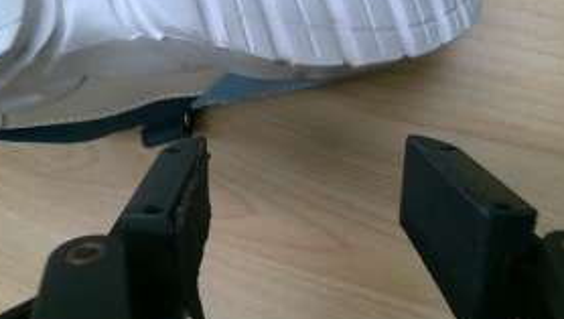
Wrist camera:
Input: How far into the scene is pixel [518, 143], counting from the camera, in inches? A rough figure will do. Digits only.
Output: 7
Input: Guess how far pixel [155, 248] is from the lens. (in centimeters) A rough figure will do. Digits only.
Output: 7
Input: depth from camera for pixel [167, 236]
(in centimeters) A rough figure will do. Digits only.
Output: 7
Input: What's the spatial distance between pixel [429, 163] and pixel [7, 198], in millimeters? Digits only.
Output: 194
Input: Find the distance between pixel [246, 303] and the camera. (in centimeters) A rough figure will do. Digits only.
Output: 18
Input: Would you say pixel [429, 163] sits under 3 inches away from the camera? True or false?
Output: false
